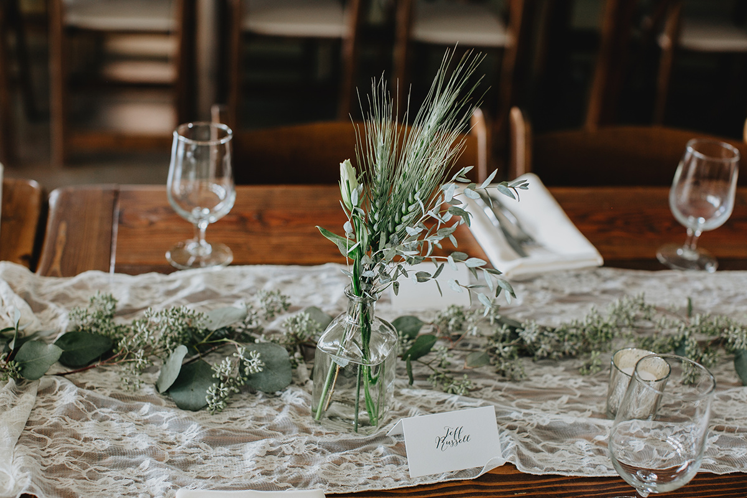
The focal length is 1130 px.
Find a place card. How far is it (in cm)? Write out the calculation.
Pixel: (451, 441)
Endpoints: (387, 434), (499, 437)
Span in the image = √((499 − 387)² + (437 − 434)²) = 112 px
Physical span ≈ 9.7 cm
Depth = focal length × physical span ÷ span in the image = 1130 × 9.7 ÷ 112 = 97.9 cm
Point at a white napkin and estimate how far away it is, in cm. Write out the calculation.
Pixel: (541, 228)
Endpoints: (467, 209), (602, 259)
Span in the image = √((602 − 467)² + (259 − 209)²) = 144 px
Physical span ≈ 16.9 cm
Depth = focal length × physical span ÷ span in the image = 1130 × 16.9 ÷ 144 = 132.6 cm
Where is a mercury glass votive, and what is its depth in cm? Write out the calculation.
Pixel: (626, 373)
Endpoints: (606, 403), (655, 353)
Span in the image = √((655 − 606)² + (403 − 353)²) = 70 px
Physical span ≈ 6.4 cm
Depth = focal length × physical span ÷ span in the image = 1130 × 6.4 ÷ 70 = 103.3 cm
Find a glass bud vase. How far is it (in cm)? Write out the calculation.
Pixel: (355, 369)
Endpoints: (347, 430), (363, 297)
Span in the image = √((363 − 347)² + (430 − 297)²) = 134 px
Physical span ≈ 11.5 cm
Depth = focal length × physical span ÷ span in the image = 1130 × 11.5 ÷ 134 = 97.0 cm
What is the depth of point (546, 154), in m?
1.586
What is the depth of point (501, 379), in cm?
110.1
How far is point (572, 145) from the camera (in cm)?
159.4
